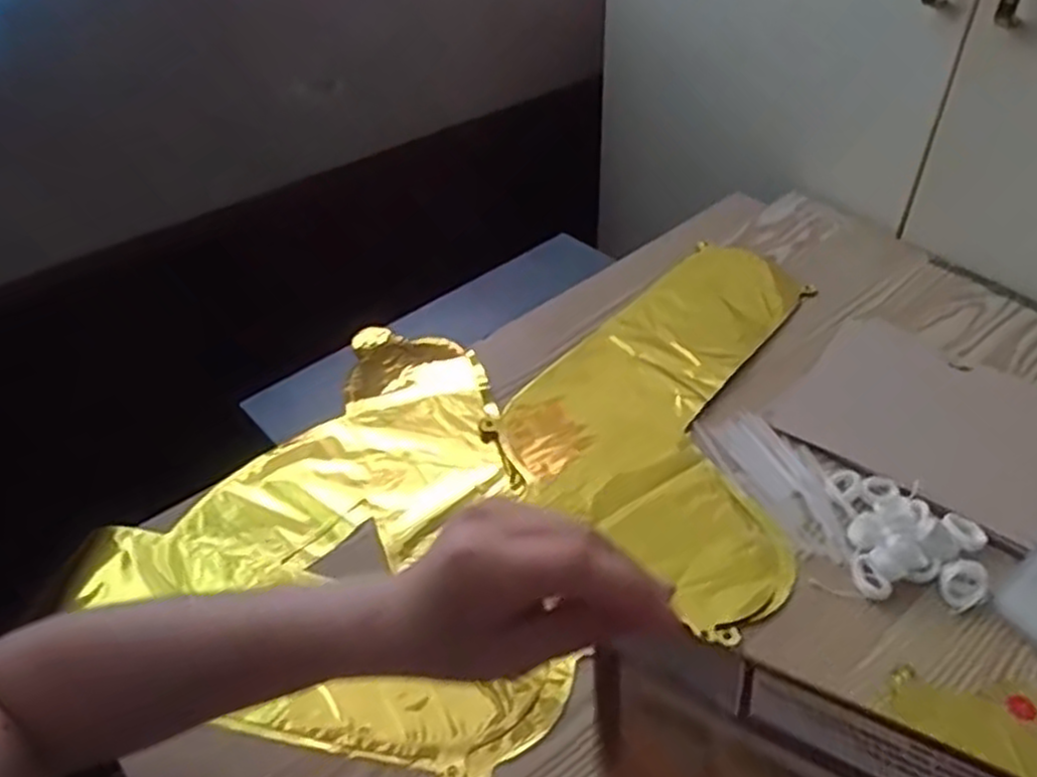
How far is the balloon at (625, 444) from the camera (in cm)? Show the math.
Edge pixels: (531, 503), (801, 285)
Physical size ≈ 28.2 cm
Apparent size = √((801 - 531)² + (503 - 285)²) = 347 px
Focal length ≈ 790 px
Depth = focal length · physical size / apparent size = 790 · 28.2 / 347 = 64.2 cm
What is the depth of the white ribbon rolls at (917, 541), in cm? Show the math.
Edge pixels: (847, 538), (987, 538)
Physical size ≈ 9.4 cm
Apparent size = 987 - 847 = 140 px
Depth = focal length · physical size / apparent size = 790 · 9.4 / 140 = 53.0 cm
